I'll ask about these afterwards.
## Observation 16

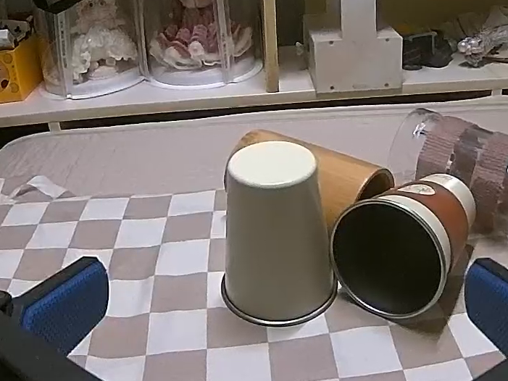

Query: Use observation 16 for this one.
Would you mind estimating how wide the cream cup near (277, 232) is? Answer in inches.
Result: 2.7 inches
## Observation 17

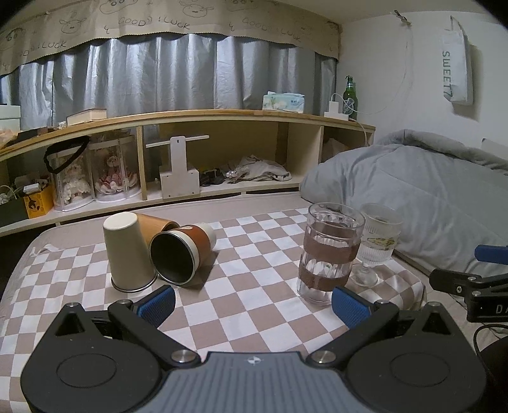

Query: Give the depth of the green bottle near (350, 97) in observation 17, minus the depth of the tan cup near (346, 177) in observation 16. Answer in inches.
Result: 24.8 inches
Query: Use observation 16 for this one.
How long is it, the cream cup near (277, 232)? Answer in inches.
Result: 4.9 inches
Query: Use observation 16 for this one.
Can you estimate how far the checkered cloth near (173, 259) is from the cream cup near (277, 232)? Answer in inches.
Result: 4.8 inches
